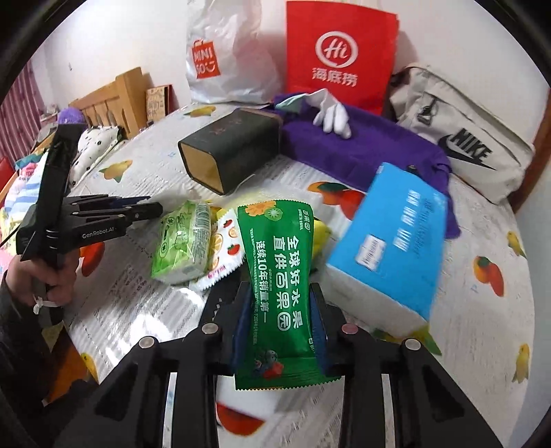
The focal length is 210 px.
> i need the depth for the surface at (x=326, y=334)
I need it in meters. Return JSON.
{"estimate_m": 0.076}
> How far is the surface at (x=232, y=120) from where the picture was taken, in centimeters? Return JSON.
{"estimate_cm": 24.8}
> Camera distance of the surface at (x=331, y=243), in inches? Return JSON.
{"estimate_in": 8.4}
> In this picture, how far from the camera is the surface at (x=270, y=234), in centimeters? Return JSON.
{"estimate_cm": 12.9}
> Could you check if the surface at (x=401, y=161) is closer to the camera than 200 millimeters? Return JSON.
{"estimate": false}
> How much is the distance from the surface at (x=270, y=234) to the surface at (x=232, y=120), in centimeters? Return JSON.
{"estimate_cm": 20.1}
